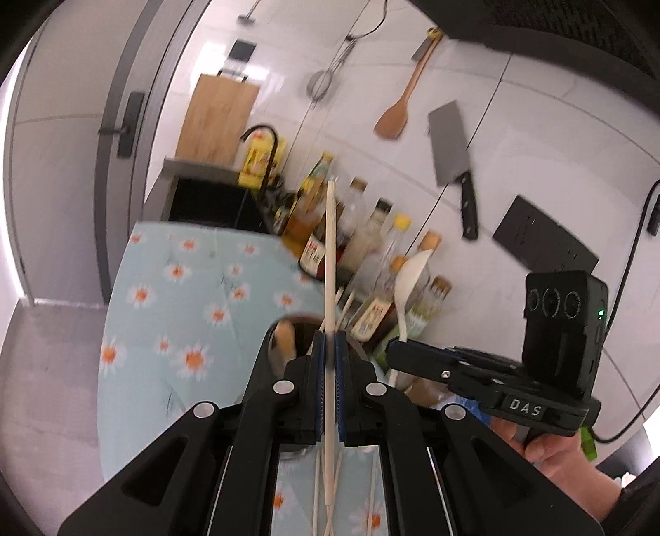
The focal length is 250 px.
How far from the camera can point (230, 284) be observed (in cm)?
48.1

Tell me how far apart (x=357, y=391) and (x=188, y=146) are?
1070 mm

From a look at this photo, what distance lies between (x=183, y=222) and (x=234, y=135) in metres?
0.41

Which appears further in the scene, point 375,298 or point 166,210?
point 166,210

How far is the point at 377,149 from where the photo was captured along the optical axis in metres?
0.59

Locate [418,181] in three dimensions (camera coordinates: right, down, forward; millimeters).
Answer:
(182, -198, 488)

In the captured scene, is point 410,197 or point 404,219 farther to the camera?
point 410,197

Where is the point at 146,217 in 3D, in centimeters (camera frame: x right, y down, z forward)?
(-48.5, -15.3, 52.6)

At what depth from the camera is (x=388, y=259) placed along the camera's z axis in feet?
1.58

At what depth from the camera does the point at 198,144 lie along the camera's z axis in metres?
0.81

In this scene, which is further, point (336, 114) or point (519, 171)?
point (336, 114)

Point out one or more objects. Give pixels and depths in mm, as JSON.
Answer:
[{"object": "single pale chopstick", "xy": [330, 264], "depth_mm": 135}]

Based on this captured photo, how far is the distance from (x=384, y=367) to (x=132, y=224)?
117.9 centimetres

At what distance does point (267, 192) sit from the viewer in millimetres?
950

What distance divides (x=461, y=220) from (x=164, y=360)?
0.52 m

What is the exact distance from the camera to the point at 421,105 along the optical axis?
0.47m

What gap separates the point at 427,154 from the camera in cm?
46.4

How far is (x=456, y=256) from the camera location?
0.41 meters
